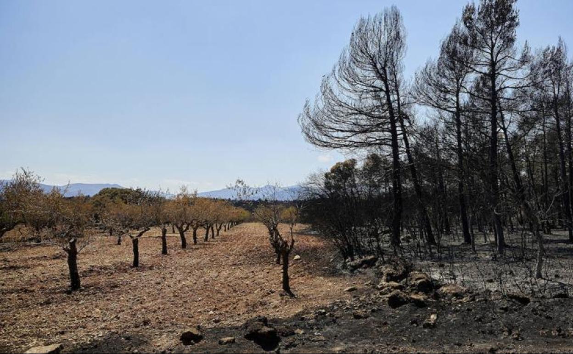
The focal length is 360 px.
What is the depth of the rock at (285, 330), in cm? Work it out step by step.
Edge pixels: (277, 331), (294, 330)
Physical span: about 30.3 cm
Span in pixels = sqrt((294 - 277)^2 + (331 - 330)^2) = 17 px
Distance from the camera = focal length * physical span / span in pixels = 360 * 30.3 / 17 = 641.6 cm
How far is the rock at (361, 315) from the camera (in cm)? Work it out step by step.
Edge pixels: (352, 314), (369, 314)
Physical span: about 34.8 cm
Span in pixels = 369 - 352 = 17 px
Distance from the camera = focal length * physical span / span in pixels = 360 * 34.8 / 17 = 736.9 cm
